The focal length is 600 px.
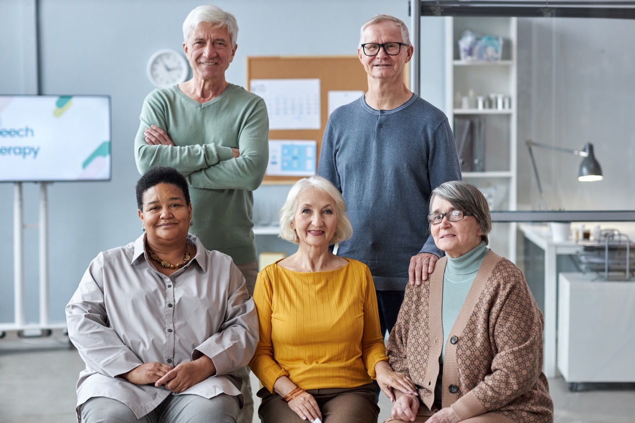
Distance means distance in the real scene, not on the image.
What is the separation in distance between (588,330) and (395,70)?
77.9 inches

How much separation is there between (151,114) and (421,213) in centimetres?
100

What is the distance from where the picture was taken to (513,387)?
1.57m

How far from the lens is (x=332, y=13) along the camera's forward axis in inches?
187

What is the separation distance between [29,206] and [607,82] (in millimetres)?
4186

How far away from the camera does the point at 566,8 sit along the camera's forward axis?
3029 millimetres

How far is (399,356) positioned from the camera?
183cm

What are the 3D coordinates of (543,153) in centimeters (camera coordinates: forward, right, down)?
(311, 116, -30)

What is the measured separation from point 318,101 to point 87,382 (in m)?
3.38

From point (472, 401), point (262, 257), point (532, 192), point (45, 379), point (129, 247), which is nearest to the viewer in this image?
point (472, 401)

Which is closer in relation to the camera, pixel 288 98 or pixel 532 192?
pixel 532 192

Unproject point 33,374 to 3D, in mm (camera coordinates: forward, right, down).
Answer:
(3797, -1783, 1026)

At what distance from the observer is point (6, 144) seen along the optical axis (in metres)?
4.20

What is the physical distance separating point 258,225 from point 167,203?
288cm

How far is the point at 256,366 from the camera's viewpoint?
1.87 m

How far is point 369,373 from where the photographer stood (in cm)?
185

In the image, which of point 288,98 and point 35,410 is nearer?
point 35,410

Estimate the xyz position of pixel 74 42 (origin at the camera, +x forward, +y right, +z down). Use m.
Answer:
(4.71, -1.90, -1.32)

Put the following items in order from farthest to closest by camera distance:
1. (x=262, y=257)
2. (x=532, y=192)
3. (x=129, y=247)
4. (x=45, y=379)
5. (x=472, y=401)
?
(x=262, y=257) → (x=45, y=379) → (x=532, y=192) → (x=129, y=247) → (x=472, y=401)

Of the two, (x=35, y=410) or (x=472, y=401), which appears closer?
(x=472, y=401)

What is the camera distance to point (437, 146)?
1953mm

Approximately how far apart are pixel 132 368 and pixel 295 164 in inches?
127

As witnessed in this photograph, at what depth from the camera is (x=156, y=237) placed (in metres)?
1.85
